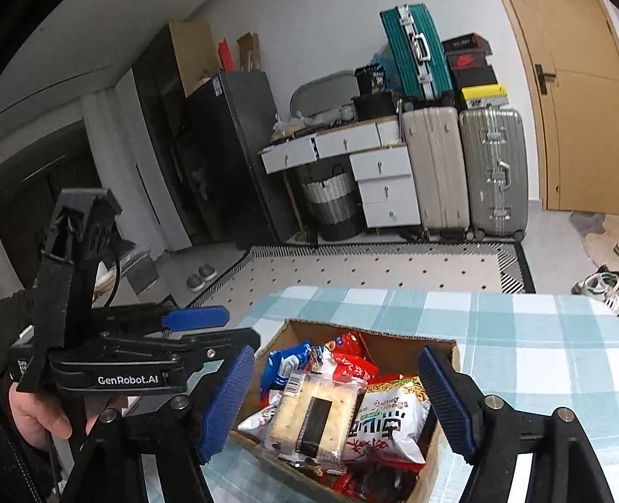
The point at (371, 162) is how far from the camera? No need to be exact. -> 5 ft
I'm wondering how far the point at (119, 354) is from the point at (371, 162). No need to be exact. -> 5 ft
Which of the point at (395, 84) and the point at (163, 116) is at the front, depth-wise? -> the point at (395, 84)
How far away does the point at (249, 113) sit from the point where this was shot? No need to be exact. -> 6 ft
